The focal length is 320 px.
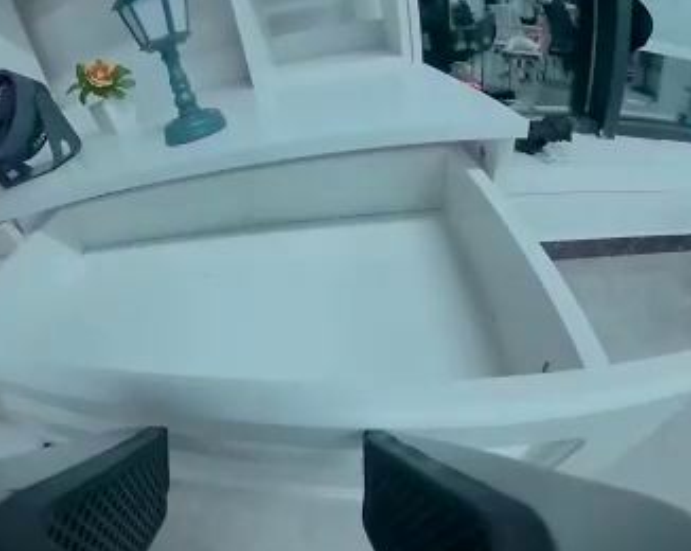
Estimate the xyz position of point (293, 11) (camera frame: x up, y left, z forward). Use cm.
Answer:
(66.4, 9.3, 67.6)

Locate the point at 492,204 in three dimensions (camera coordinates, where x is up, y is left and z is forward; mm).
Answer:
(53, -114, 247)

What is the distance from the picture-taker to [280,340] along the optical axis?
0.861ft

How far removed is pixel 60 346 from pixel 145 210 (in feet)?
0.652

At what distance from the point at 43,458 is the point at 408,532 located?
0.089 meters

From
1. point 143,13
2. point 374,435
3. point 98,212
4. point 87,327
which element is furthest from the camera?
point 98,212

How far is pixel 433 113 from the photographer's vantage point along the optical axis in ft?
0.903

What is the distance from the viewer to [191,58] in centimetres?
71.0

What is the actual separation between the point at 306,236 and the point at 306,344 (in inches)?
6.06

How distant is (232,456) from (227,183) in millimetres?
293

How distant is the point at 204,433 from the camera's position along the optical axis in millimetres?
113

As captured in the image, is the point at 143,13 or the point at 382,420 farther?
the point at 143,13

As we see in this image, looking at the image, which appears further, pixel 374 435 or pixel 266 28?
pixel 266 28

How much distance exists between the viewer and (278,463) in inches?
4.84

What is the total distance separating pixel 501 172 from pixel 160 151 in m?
0.347

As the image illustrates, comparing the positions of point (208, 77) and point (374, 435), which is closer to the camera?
point (374, 435)

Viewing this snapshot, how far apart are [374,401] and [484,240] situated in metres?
0.205

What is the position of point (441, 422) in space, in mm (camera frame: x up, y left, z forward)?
(-50, -35, 109)

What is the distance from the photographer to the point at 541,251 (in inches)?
8.07

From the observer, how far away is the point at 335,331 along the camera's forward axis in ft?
0.874

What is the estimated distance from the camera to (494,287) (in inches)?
10.03

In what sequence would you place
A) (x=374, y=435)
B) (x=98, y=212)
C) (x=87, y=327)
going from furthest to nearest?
1. (x=98, y=212)
2. (x=87, y=327)
3. (x=374, y=435)

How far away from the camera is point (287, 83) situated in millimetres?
491
